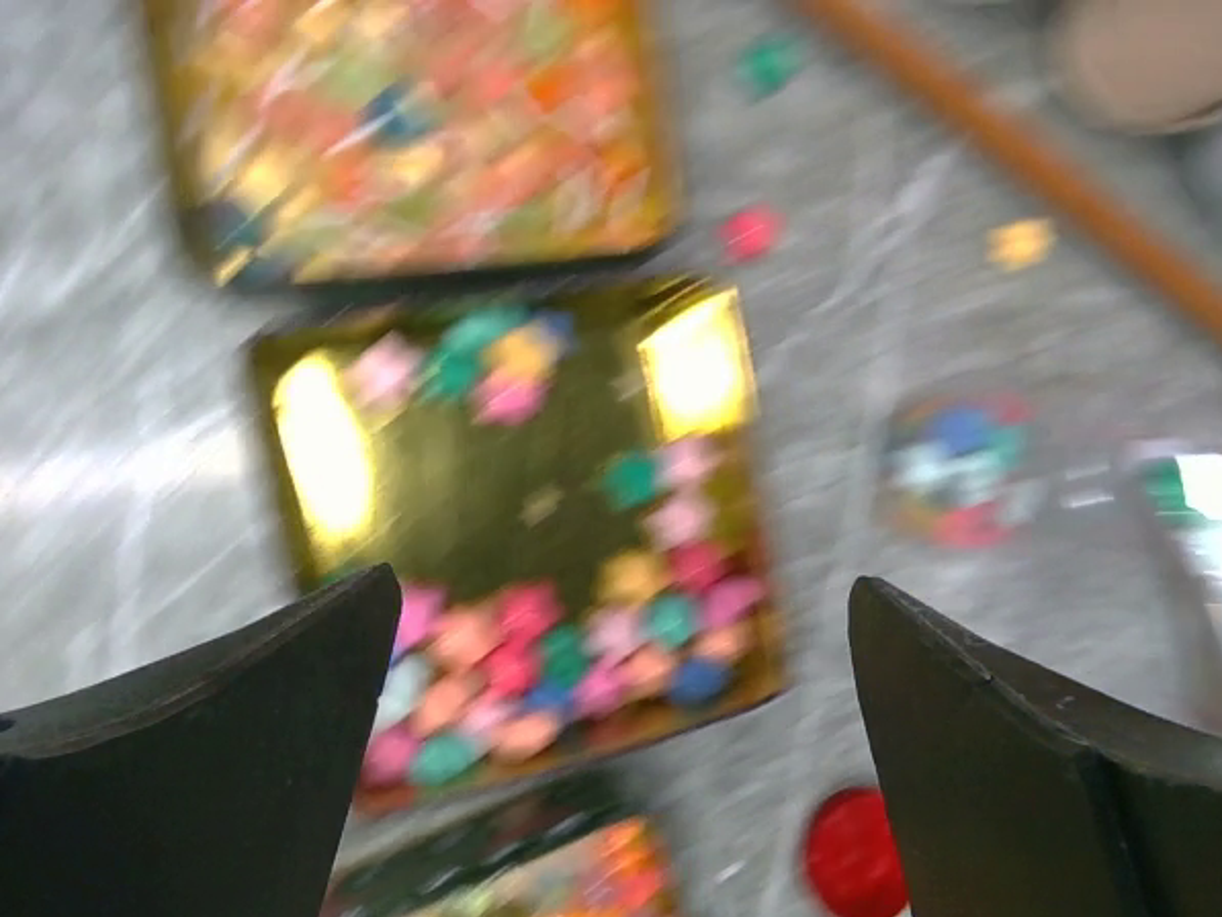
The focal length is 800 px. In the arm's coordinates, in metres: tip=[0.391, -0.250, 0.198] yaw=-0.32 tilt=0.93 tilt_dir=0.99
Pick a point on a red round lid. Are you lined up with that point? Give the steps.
Red round lid: pixel (852, 864)
Going straight down, the gripper lands at: (495, 542)
Gap right in the picture ≈ 0.169 m
Gap up in the picture ≈ -0.155 m
Picture right, in the arm's axes = (cos(yaw), sin(yaw)) = (cos(-0.32), sin(-0.32)) = (0.949, -0.315)
Picture up, in the arm's axes = (-sin(yaw), cos(yaw)) = (0.315, 0.949)
Move = gap right * picture right + gap up * picture up = 0.169 * (0.949, -0.315) + (-0.155) * (0.315, 0.949) = (0.112, -0.200) m
Goal = tip + move = (0.391, -0.250) + (0.112, -0.200) = (0.503, -0.450) m
Distance to move = sqrt(0.112^2 + (-0.200)^2) = 0.229 m
Lined up (within 0.02 m)? 0.229 >= 0.02, so no
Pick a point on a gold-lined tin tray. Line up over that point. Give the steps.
Gold-lined tin tray: pixel (484, 506)
Going straight down, the gripper lands at: (495, 542)
Gap right in the picture ≈ -0.004 m
Gap up in the picture ≈ 0.015 m
Picture right, in the arm's axes = (cos(yaw), sin(yaw)) = (cos(-0.32), sin(-0.32)) = (0.949, -0.315)
Picture up, in the arm's axes = (-sin(yaw), cos(yaw)) = (0.315, 0.949)
Move = gap right * picture right + gap up * picture up = -0.004 * (0.949, -0.315) + 0.015 * (0.315, 0.949) = (0.001, 0.015) m
Goal = tip + move = (0.391, -0.250) + (0.001, 0.015) = (0.392, -0.235) m
Distance to move = sqrt(0.001^2 + 0.015^2) = 0.015 m
Lined up before moving (within 0.02 m)? 0.015 < 0.02, so yes
